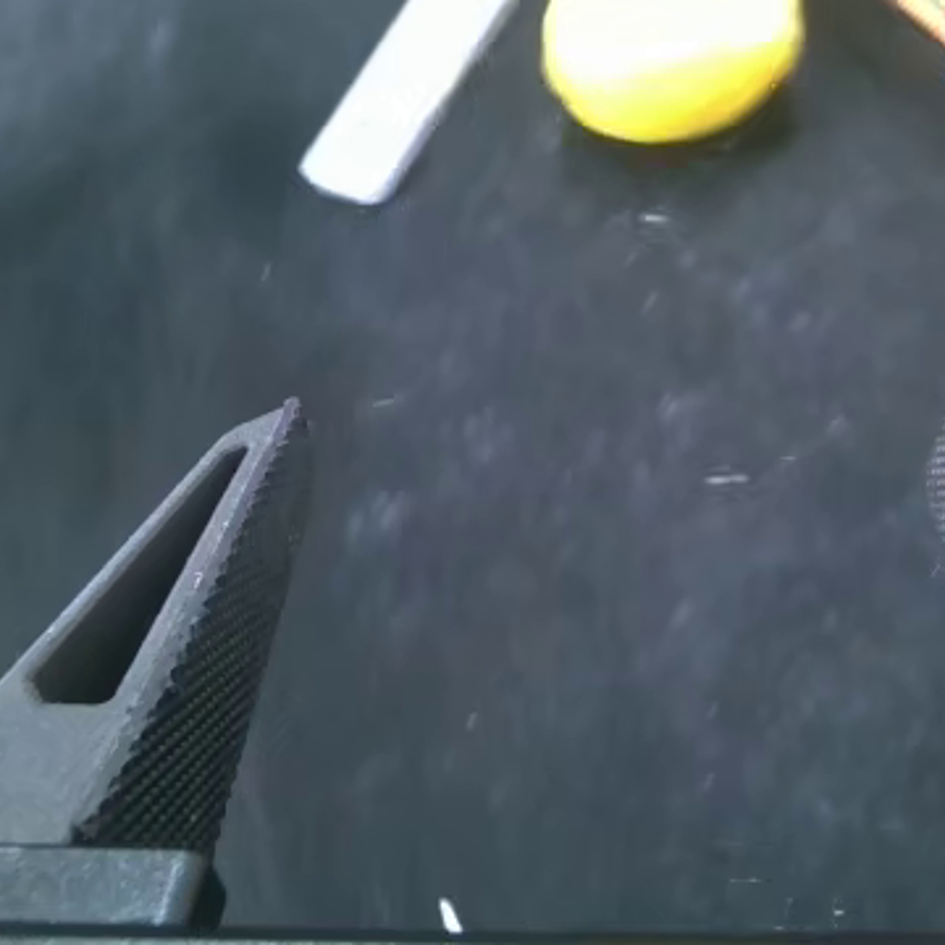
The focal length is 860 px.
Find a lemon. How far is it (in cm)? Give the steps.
Location: (662, 66)
Edge pixels: (544, 72), (788, 72)
Apparent size = 788 - 544 = 244 px
Actual size ~ 8.1 cm
Distance = focal length * actual size / apparent size = 860 * 8.1 / 244 = 28.5 cm
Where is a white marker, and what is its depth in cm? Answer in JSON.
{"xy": [379, 129], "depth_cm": 34.4}
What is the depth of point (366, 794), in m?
0.26
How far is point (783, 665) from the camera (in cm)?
23.3
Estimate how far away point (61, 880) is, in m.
0.06
